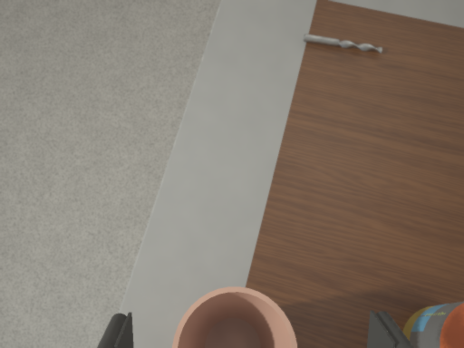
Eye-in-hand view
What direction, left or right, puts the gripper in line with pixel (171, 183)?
left

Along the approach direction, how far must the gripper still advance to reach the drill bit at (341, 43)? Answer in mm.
around 297 mm

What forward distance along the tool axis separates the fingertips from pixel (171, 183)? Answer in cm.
around 21.2 cm

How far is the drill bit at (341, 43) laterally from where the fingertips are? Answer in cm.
11.7 cm to the right

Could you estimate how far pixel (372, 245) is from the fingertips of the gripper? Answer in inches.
around 8.5 in

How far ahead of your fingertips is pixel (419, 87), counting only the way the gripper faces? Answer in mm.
around 271 mm

